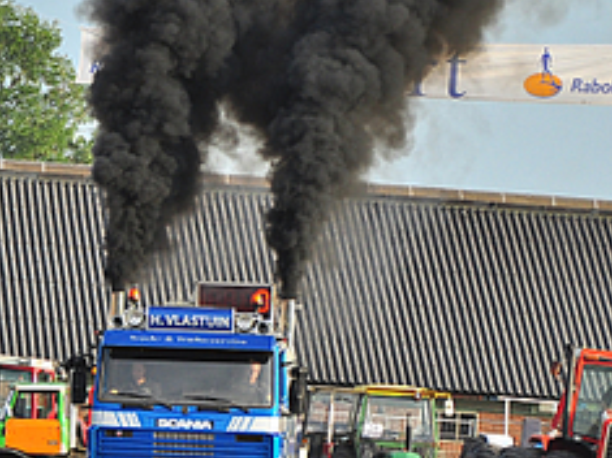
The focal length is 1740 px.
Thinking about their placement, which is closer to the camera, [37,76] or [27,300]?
[27,300]

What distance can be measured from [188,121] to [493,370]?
75.0ft

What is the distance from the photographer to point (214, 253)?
1886 inches

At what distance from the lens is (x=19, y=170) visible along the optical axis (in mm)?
49497

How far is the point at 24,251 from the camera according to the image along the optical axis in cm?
4708

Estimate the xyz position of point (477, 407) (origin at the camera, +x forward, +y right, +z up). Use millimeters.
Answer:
(45756, 4401, -4611)

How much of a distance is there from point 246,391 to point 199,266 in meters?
28.7

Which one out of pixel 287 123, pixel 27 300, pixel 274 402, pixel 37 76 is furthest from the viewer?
pixel 37 76

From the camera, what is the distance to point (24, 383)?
31.3m

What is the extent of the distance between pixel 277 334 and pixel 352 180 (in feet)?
19.6

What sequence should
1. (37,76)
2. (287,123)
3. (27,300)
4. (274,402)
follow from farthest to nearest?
(37,76), (27,300), (287,123), (274,402)

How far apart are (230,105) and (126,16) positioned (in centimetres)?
209

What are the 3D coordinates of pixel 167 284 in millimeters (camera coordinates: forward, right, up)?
(47280, -3741, -1522)

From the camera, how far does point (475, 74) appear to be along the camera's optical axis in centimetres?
4959

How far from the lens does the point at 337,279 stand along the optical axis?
48174 millimetres

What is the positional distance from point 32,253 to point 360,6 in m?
24.6

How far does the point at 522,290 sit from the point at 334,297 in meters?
5.42

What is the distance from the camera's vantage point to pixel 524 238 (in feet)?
169

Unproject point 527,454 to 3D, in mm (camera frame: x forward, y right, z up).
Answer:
(25609, 3165, -3249)

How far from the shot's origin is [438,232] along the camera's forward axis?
51.0m

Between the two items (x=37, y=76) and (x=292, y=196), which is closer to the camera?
(x=292, y=196)

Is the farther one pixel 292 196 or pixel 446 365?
pixel 446 365

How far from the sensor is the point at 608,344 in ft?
157
